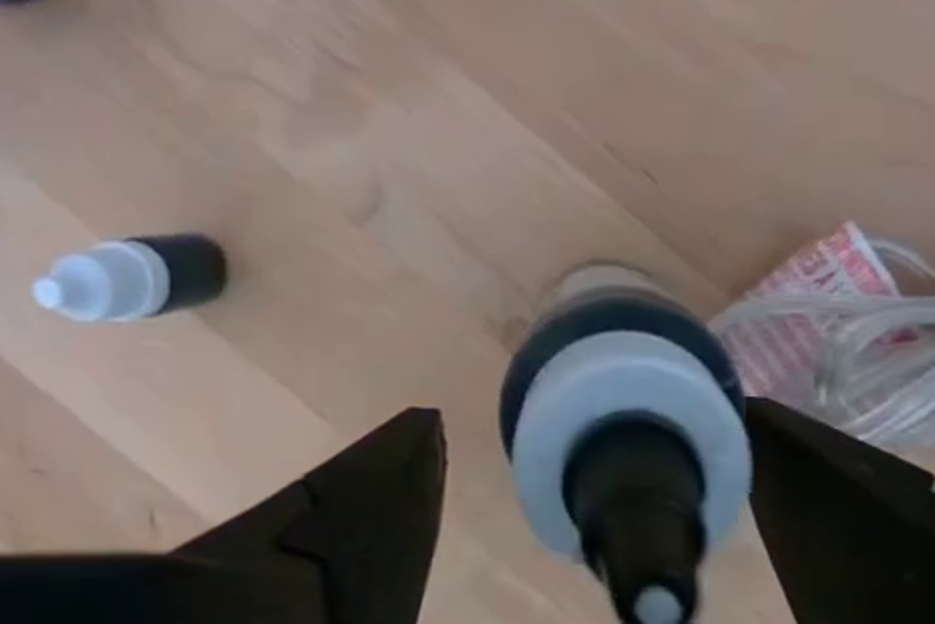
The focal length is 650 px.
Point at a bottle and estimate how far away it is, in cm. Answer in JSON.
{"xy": [141, 276], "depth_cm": 14.0}
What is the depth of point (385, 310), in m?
0.168
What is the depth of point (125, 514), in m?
0.184
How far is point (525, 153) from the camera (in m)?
0.159
